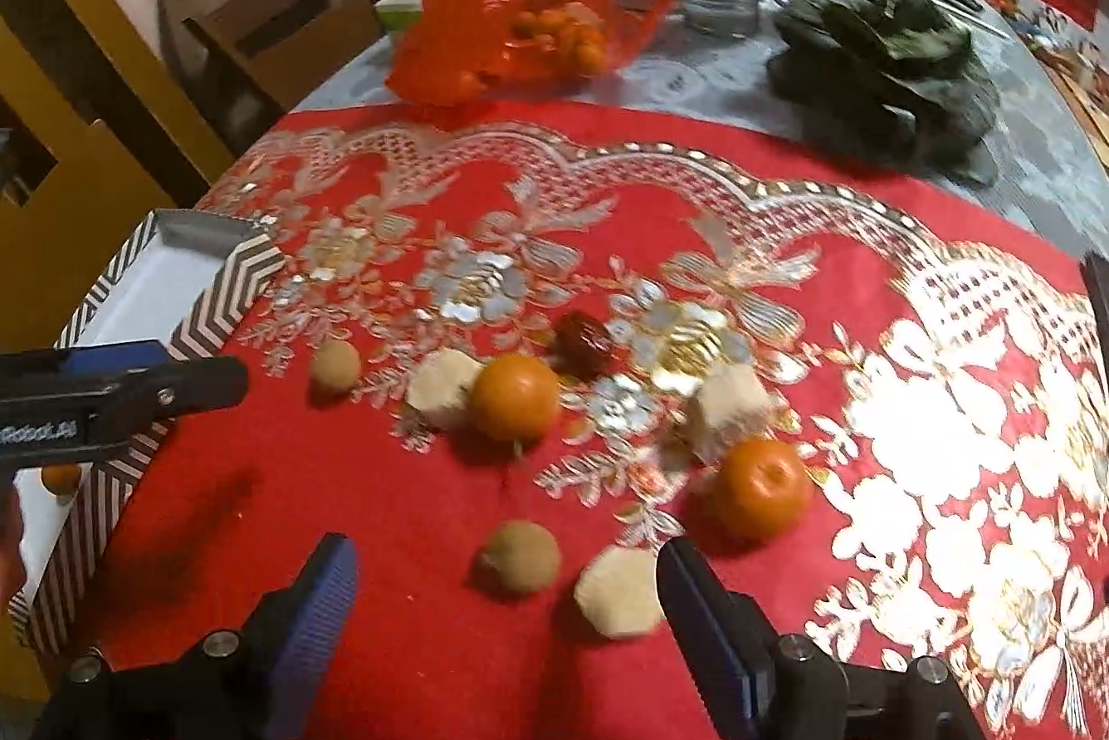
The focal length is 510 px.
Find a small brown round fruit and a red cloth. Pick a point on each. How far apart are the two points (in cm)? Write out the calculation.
Small brown round fruit: pixel (519, 556), depth ≈ 15.7 cm
Red cloth: pixel (432, 708), depth ≈ 16.1 cm
Offset in the image plane ≈ 6.9 cm
Depth offset = 16.1 - 15.7 = 0.4 cm
Total distance = √(offset in the image plane² + depth offset²) = √(6.9² + 0.4²) = 6.9 cm
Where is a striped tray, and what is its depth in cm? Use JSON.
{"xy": [224, 301], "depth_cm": 27.4}
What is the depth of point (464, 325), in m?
0.237
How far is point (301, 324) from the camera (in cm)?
27.4
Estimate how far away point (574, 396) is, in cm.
20.3
